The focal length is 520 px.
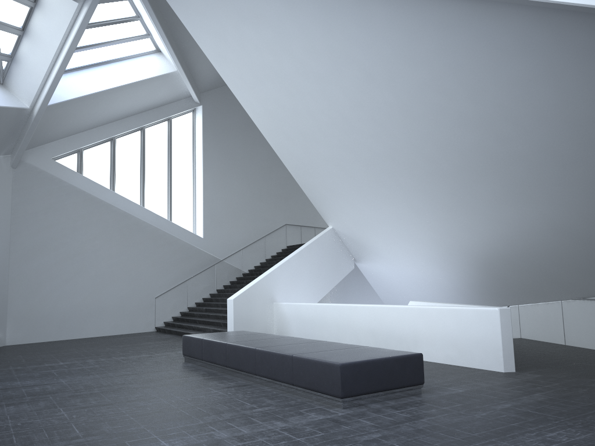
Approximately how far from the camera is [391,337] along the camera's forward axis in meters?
11.2

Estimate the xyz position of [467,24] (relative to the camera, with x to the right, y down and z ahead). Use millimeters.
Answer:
(2535, -2960, 7686)

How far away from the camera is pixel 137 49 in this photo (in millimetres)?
18610

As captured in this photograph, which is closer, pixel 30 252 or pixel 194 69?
pixel 30 252

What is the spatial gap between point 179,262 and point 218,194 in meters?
3.68

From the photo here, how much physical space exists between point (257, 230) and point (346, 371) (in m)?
18.0

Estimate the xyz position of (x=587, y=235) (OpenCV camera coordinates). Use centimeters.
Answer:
(551, 24, 979)

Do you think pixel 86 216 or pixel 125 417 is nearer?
pixel 125 417

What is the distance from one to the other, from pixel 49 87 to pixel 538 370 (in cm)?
1407

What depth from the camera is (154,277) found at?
19983mm

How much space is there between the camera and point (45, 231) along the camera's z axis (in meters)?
17.1

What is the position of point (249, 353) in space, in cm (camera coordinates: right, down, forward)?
(-81, 219, 866)

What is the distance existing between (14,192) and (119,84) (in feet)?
16.3

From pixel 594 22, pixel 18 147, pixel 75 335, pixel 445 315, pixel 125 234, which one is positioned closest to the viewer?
pixel 594 22

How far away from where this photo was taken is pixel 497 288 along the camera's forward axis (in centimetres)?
1415

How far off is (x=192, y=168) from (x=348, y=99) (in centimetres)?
1256

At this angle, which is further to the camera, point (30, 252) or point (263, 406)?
point (30, 252)

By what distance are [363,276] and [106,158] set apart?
43.3 ft

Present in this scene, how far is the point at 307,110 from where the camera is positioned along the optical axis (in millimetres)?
13127

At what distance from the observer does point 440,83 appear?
908 centimetres

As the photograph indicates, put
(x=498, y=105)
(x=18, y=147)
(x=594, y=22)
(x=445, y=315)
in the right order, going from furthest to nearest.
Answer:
(x=18, y=147)
(x=445, y=315)
(x=498, y=105)
(x=594, y=22)

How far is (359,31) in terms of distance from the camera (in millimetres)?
9394

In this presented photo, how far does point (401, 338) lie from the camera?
10940mm
